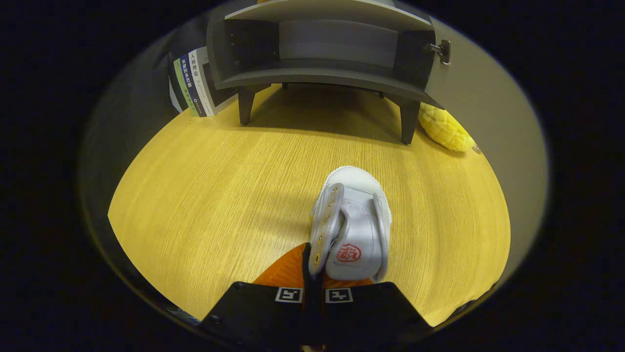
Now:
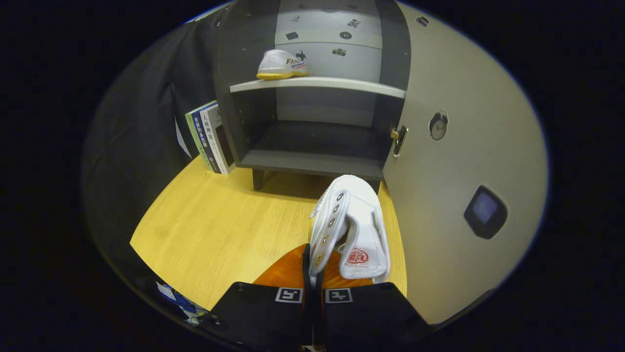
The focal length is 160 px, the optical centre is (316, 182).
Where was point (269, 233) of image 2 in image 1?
[250, 177]
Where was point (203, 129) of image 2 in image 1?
[189, 69]
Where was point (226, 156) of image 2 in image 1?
[213, 95]
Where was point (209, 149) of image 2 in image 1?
[193, 89]
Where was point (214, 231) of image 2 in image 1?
[179, 182]
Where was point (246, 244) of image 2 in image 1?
[214, 195]
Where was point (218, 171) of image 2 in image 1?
[204, 113]
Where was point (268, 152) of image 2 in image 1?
[260, 70]
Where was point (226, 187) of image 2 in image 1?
[209, 127]
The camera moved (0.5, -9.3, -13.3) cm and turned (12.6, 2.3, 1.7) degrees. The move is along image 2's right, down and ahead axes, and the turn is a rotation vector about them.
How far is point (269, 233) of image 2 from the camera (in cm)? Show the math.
Match in image 1: (250, 177)
Lens distortion: too large to triangulate
Depth ≈ 34.4 cm
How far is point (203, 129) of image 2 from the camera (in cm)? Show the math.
Match in image 1: (189, 69)
Lens distortion: too large to triangulate
Depth ≈ 36.3 cm
